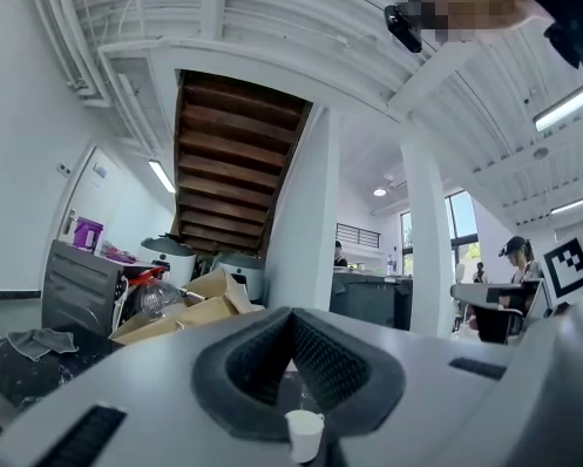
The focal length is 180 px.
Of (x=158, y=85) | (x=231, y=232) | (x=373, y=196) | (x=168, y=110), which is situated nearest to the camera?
(x=158, y=85)

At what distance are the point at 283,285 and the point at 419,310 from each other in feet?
3.66

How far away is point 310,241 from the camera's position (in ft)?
3.88

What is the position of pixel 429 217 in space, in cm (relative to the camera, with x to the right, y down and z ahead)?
(107.1, -11.3, 116.4)

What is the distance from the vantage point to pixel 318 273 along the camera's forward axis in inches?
38.03

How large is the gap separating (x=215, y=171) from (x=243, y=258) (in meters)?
1.00

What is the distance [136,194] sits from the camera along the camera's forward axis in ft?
8.58

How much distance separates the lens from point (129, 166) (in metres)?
2.23

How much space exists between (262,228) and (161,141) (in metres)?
1.89

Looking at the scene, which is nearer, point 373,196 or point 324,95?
point 324,95

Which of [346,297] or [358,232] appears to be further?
[358,232]

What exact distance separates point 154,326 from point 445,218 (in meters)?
1.91

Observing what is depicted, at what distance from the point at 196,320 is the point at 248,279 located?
3.325 feet

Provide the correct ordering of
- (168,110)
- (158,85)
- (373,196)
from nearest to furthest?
(158,85)
(168,110)
(373,196)

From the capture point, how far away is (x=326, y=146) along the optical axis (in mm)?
1233

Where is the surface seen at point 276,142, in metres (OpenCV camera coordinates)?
(-0.156, -0.927, 1.669)

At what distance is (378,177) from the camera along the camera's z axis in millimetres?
5218

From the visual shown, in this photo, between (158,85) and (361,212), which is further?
(361,212)

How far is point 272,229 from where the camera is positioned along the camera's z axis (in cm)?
270.0

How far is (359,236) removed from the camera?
710.7cm

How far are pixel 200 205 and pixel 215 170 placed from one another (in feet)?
1.88

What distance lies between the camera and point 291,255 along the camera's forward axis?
1.52 m

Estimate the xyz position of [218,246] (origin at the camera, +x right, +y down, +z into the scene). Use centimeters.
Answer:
(-107.6, 20.6, 251.3)
